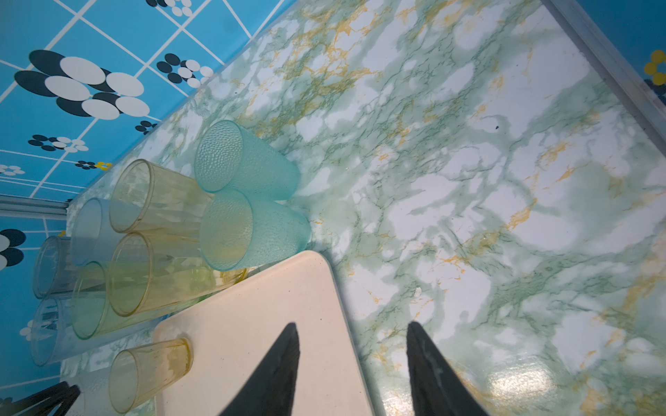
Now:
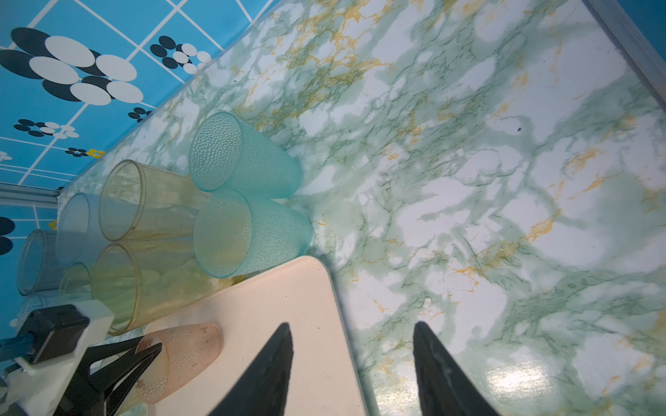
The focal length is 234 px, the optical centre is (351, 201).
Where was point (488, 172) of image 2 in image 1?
[470, 167]
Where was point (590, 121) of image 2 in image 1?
[560, 117]
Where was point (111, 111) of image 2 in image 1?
[119, 125]
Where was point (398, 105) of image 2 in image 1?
[387, 109]
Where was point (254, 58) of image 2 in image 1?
[253, 71]
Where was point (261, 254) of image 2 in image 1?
[262, 248]
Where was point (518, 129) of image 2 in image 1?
[496, 127]
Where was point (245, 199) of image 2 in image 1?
[247, 197]
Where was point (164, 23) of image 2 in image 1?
[170, 41]
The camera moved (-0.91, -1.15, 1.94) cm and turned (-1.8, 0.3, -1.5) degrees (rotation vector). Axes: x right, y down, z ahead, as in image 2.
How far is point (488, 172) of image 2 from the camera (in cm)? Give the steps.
Same point in image 1: (470, 167)
Lens distortion: small
Corrected for the turn = (470, 167) rotated by (1.8, -0.3, 1.5) degrees = (470, 163)
Parallax in x = 470 - 488 = -18 px
Pixels from centre = 470 - 351 = 119 px
Depth = (focal length * move right - pixels from centre * move ahead) / parallax = (234 * (-0.91) - 119 * 1.94) / (-18) = (-212.94 - 230.86) / (-18) = -443.8 / (-18) = 24.7 cm
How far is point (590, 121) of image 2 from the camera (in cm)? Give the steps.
Same point in image 1: (560, 117)
Lens distortion: small
Corrected for the turn = (560, 117) rotated by (1.8, -0.3, 1.5) degrees = (562, 115)
Parallax in x = 562 - 590 = -28 px
Pixels from centre = 562 - 351 = 211 px
Depth = (focal length * move right - pixels from centre * move ahead) / parallax = (234 * (-0.91) - 211 * 1.94) / (-28) = (-212.94 - 409.34) / (-28) = -622.28 / (-28) = 22.2 cm
